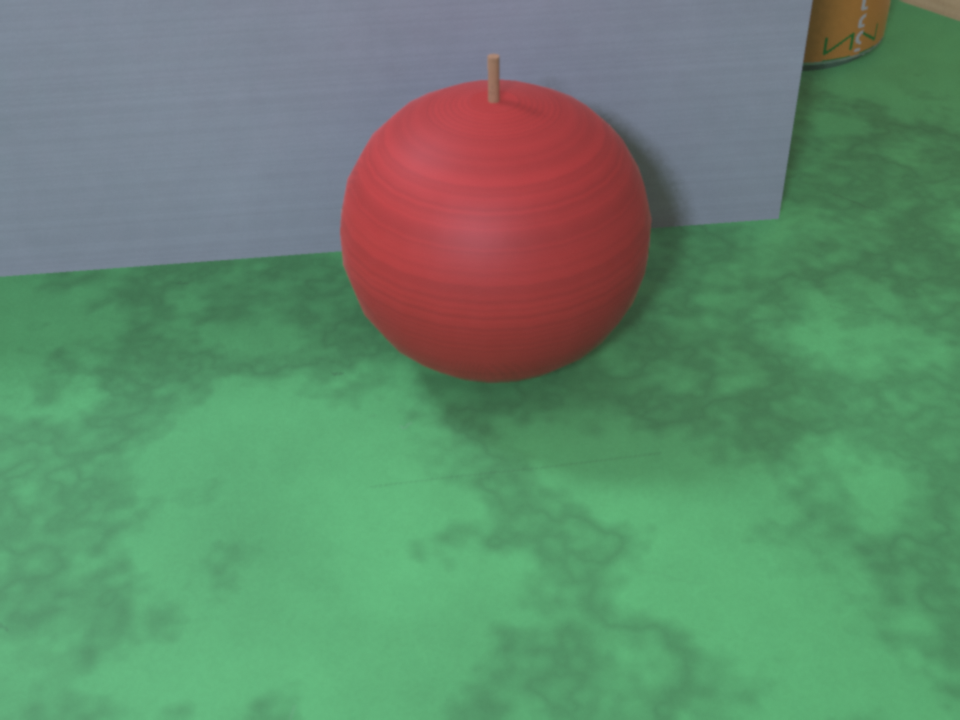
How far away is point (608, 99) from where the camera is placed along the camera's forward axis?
0.320 m

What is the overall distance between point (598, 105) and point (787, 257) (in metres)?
0.067

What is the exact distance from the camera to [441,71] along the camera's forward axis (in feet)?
1.018

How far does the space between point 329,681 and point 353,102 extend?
153 mm

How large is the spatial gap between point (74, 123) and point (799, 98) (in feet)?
0.769

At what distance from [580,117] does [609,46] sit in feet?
0.178

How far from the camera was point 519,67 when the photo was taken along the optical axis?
31.2 centimetres

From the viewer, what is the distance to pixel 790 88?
1.064 feet

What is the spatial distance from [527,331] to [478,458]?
3.3 cm

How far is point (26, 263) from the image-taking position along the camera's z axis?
330 mm

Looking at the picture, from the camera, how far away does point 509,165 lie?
251 mm

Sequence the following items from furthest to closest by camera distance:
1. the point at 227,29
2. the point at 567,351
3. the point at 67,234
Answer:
1. the point at 67,234
2. the point at 227,29
3. the point at 567,351

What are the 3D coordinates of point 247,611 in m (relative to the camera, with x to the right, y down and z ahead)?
(-0.045, 0.049, 0.237)

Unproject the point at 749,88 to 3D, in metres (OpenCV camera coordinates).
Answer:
(0.071, -0.072, 0.323)

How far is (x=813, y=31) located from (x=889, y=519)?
0.216 metres

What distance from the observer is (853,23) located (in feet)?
1.363

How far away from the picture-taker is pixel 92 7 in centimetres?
29.0

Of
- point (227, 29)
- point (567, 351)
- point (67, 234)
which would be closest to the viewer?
point (567, 351)

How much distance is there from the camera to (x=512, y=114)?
0.259 meters

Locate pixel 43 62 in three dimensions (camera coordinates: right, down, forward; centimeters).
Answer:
(-10.6, -7.2, 29.7)

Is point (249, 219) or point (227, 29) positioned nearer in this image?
point (227, 29)

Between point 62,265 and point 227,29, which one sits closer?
point 227,29
